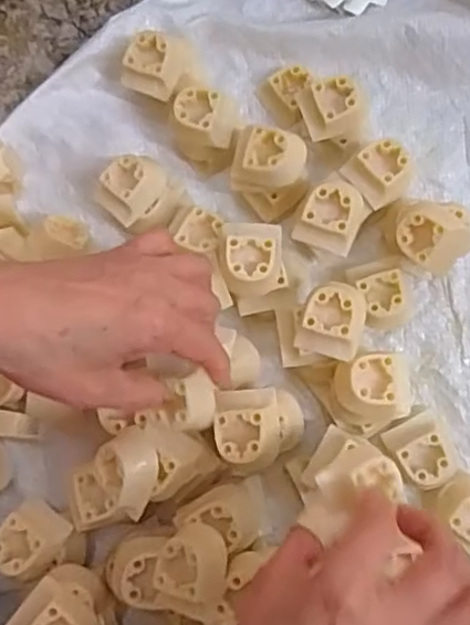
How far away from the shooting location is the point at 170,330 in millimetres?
308

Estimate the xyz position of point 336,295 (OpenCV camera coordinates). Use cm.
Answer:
(6.2, -1.1, 39.2)

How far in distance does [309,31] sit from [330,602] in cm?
37.5

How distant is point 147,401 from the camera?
0.34 metres

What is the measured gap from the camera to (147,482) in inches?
15.39

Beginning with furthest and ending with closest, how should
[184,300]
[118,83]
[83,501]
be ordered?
[118,83]
[83,501]
[184,300]

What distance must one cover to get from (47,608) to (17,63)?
0.38 metres

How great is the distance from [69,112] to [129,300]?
0.24 m

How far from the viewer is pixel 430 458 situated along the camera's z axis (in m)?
0.41

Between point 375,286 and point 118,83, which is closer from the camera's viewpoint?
point 375,286

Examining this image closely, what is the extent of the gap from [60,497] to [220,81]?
314 mm

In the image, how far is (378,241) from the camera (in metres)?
0.46

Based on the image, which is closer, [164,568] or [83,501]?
[164,568]

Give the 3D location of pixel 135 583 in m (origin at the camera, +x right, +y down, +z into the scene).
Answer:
(-0.054, 0.152, 0.397)

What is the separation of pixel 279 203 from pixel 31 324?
0.21 m

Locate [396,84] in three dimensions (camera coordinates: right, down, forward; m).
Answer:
(0.120, -0.170, 0.461)

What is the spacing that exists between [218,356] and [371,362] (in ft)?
0.36

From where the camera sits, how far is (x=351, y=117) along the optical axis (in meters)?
0.42

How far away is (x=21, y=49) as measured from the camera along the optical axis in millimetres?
507

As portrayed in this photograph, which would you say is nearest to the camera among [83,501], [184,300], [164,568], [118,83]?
[184,300]

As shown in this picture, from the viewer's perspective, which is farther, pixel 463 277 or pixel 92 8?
pixel 92 8

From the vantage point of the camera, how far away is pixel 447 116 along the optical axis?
455 mm

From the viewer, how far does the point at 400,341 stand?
17.52 inches
